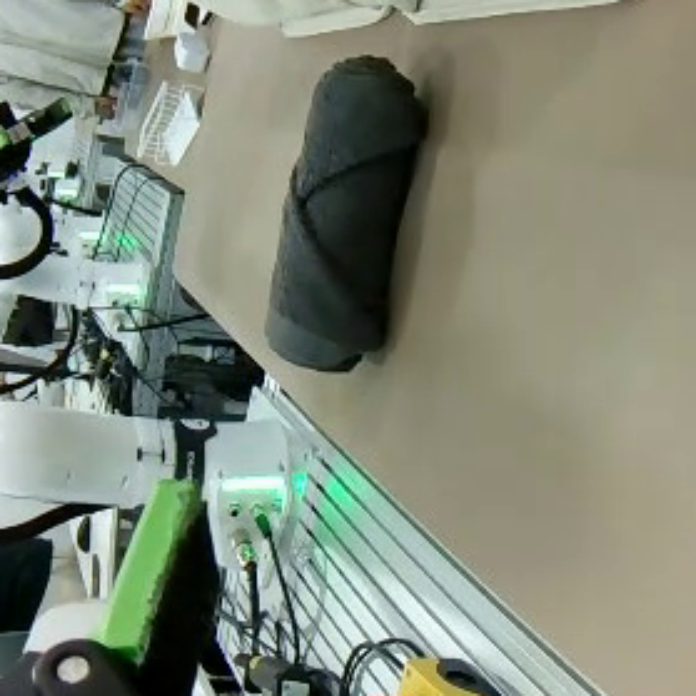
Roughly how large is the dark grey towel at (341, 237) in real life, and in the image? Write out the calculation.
Physical size: about 20.8 cm
Opposite edges: (316, 367), (376, 58)
Size in the image = sqrt((376 - 316)^2 + (367 - 58)^2) = 315 px
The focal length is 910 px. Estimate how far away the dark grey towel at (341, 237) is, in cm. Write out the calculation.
Distance = focal length * physical size / size in the image = 910 * 20.8 / 315 = 60.1 cm
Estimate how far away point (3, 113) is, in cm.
102.9
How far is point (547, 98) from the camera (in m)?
0.50
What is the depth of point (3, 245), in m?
1.11
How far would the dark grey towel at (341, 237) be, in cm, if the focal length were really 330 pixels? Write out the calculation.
Distance = focal length * physical size / size in the image = 330 * 20.8 / 315 = 21.8 cm
